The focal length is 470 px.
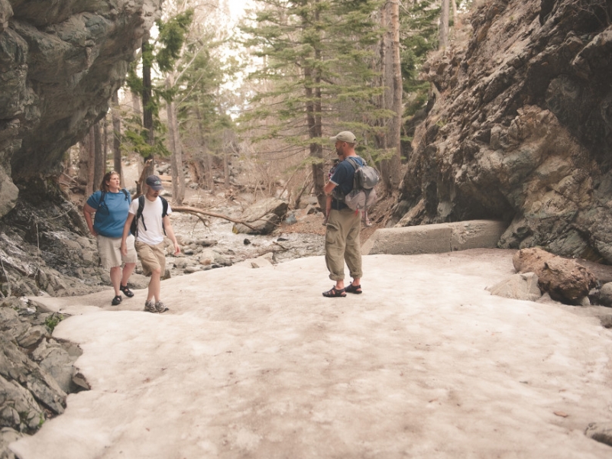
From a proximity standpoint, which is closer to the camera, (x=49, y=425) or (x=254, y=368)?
(x=49, y=425)

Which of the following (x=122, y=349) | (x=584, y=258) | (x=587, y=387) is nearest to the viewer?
(x=587, y=387)

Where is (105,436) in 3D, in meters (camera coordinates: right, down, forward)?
(-1.37, 1.41, 3.14)

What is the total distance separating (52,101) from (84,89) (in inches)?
41.6

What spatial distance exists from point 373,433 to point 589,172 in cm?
781

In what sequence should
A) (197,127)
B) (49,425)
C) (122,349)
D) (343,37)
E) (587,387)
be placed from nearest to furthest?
1. (49,425)
2. (587,387)
3. (122,349)
4. (343,37)
5. (197,127)

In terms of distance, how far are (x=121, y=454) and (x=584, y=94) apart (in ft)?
30.4

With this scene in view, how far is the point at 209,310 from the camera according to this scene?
6394 millimetres

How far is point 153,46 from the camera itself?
42.7 feet

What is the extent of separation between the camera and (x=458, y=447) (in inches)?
113

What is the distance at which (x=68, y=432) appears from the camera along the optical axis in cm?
314

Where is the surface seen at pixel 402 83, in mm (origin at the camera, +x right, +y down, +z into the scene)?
(4173, -6340, 20477)

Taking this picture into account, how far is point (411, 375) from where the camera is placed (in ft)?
13.2

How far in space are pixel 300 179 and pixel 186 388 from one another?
23213mm

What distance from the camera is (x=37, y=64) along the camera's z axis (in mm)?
6245

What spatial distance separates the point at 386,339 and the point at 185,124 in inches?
1381

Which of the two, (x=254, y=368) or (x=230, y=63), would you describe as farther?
(x=230, y=63)

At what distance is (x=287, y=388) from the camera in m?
3.73

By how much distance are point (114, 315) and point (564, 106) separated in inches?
344

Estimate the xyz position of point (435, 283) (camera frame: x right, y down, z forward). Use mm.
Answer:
(2016, 844, 7350)

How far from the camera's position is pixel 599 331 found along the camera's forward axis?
520 cm

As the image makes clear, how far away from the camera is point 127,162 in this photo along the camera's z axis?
38995 mm

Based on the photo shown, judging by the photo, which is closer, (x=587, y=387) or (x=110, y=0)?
(x=587, y=387)
